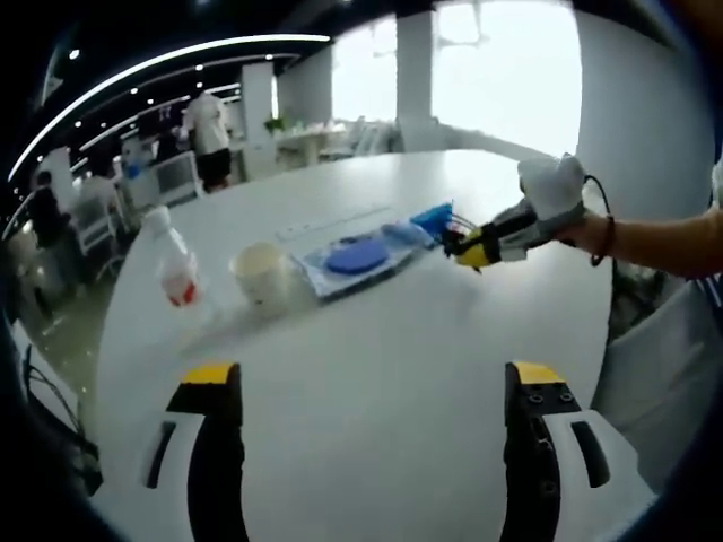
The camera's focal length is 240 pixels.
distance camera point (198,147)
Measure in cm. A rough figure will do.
The camera is 173 centimeters from point (198,147).
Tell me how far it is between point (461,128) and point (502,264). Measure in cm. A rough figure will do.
About 245 centimeters apart.
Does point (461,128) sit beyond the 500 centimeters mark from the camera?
no
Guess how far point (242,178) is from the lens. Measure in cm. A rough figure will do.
Its depth is about 264 centimeters.
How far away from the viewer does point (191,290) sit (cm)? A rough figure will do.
Roughly 21 centimeters.
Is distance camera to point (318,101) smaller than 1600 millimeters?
no
